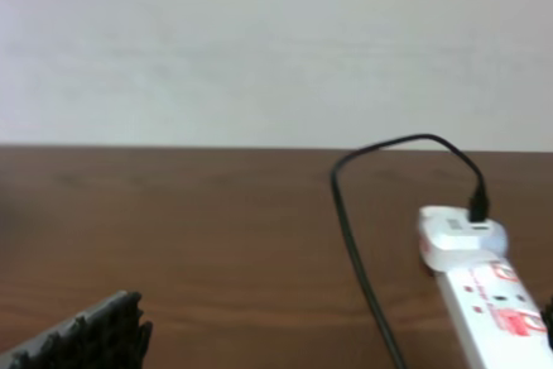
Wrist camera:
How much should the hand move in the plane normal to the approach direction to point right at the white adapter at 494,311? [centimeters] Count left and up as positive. (-12.0, -14.9)
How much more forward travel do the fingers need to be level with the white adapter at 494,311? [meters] 0.168
